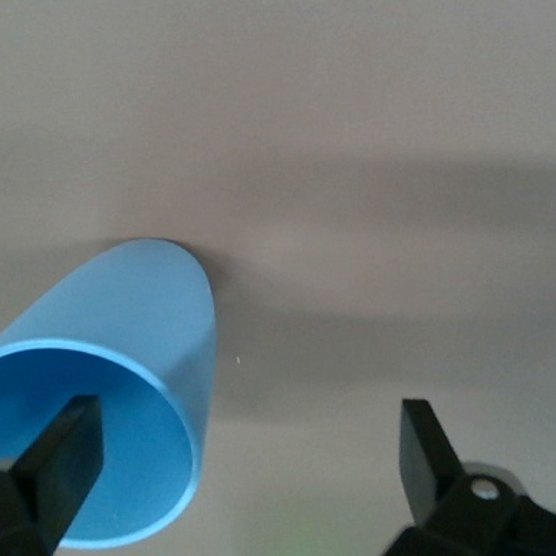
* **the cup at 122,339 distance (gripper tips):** 4.5 cm.
